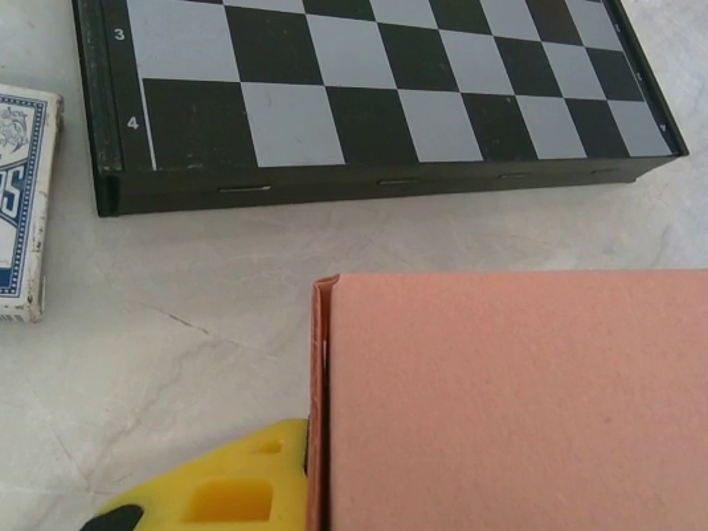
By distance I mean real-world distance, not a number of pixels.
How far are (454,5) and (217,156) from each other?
179 mm

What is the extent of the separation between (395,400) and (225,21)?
0.209 meters

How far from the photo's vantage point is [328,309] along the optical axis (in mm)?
75

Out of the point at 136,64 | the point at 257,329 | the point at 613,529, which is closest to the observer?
the point at 613,529

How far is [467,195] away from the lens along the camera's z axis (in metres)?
0.308

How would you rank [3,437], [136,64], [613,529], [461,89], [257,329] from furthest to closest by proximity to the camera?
[461,89] > [257,329] > [136,64] > [3,437] > [613,529]

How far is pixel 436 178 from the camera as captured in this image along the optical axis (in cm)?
26.7

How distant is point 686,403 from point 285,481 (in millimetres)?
50

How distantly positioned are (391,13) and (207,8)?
0.323ft

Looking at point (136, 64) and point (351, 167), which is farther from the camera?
point (351, 167)

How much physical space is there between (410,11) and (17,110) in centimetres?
19.6

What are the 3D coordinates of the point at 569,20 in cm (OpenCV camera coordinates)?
(14.1, -16.0, 34.1)

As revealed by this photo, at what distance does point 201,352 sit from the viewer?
0.699 ft

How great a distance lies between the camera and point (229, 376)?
0.215 meters

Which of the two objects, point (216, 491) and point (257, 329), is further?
point (257, 329)

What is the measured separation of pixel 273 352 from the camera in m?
0.227

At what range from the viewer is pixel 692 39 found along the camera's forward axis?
50.3cm

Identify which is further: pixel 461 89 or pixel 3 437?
pixel 461 89

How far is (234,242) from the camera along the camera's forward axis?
0.768 ft

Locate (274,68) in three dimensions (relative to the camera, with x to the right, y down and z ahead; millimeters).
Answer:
(-35, -87, 224)

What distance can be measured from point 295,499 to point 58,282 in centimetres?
17.3

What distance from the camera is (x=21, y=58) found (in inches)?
8.50

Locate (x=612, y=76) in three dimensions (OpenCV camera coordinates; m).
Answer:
(0.167, -0.123, 0.341)
